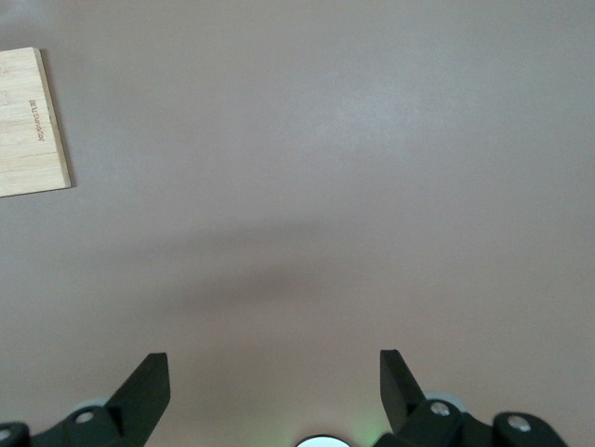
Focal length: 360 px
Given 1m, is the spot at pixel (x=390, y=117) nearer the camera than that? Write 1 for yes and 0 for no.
1
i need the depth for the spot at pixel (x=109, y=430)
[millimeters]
~98mm
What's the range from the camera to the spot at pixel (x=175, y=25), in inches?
~23.6in
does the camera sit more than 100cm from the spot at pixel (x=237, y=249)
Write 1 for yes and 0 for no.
0
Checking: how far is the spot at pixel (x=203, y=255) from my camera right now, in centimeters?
~66.5cm
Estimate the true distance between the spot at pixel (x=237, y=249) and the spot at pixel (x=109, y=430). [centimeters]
~56.5cm
